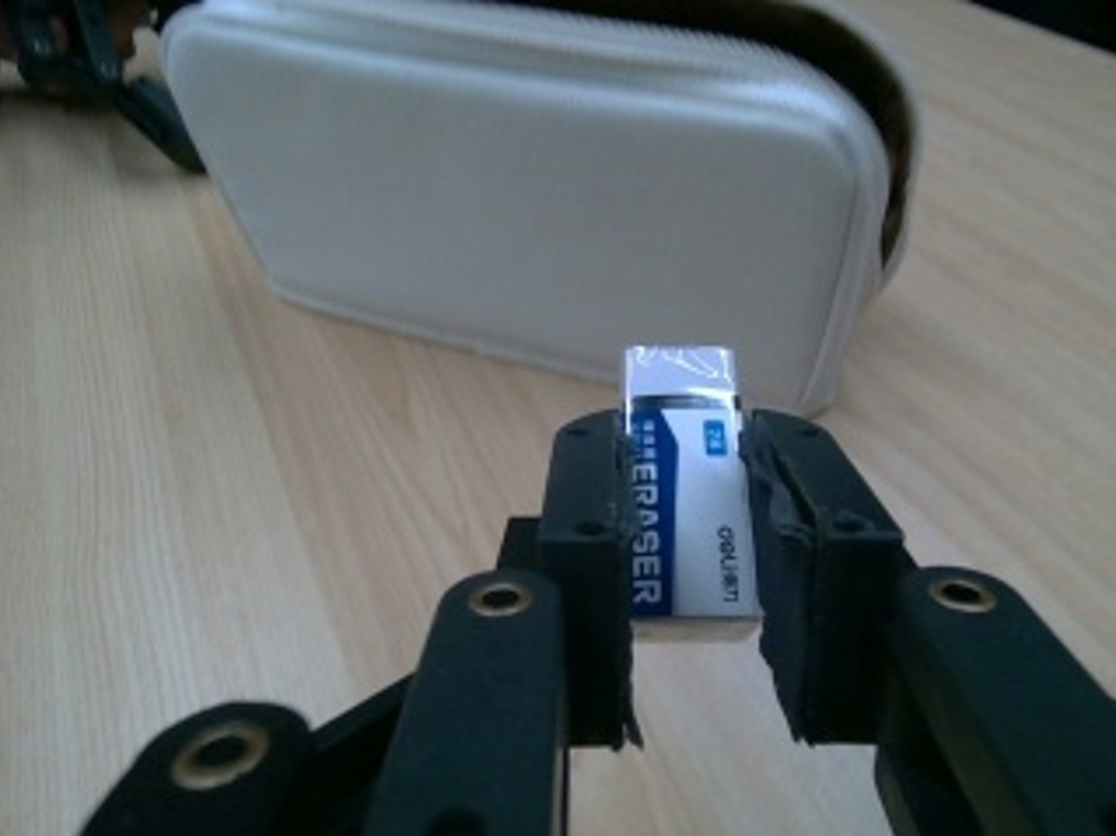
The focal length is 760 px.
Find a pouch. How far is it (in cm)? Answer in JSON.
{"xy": [547, 183], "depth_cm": 19.6}
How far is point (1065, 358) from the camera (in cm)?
26.1
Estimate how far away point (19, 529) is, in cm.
20.5
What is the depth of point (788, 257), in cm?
18.9
